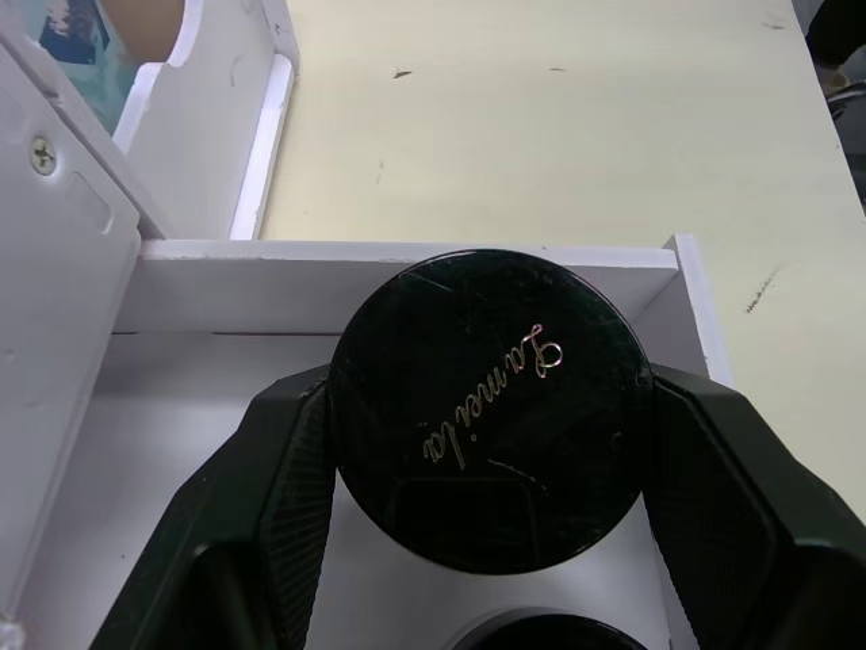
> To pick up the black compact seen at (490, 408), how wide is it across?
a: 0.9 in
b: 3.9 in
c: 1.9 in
c: 1.9 in
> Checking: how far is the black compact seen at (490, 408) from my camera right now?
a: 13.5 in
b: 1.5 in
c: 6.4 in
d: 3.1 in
d: 3.1 in
